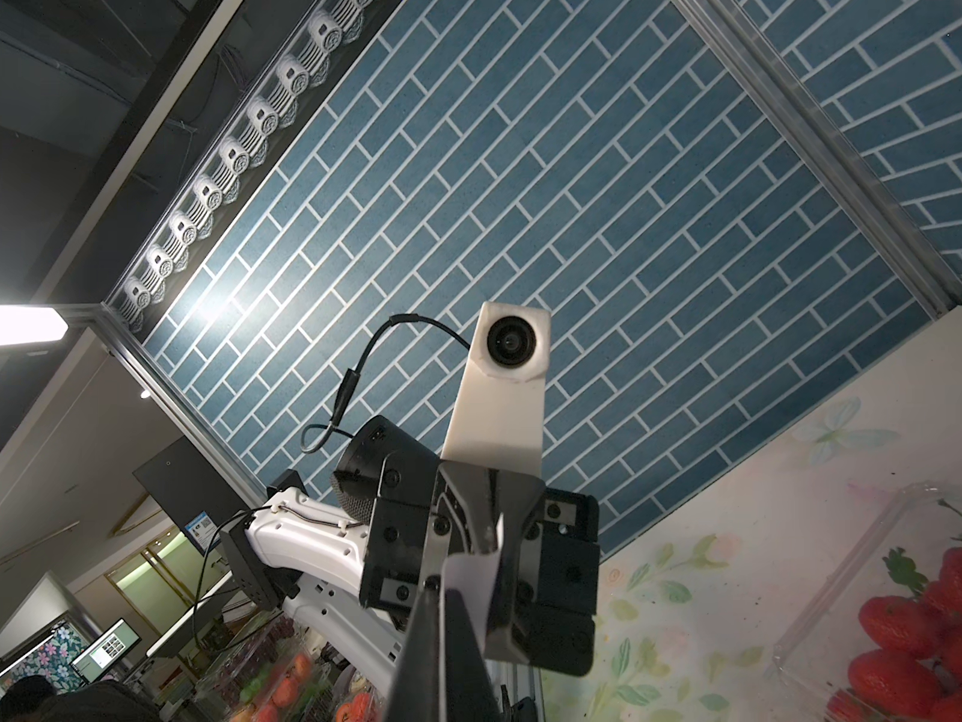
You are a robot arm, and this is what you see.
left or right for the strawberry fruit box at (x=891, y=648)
Right.
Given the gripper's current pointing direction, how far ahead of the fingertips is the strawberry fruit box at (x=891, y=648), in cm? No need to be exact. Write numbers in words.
Eleven centimetres.
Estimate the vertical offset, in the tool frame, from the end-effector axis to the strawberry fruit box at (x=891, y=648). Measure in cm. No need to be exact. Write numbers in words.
Down: twenty centimetres.
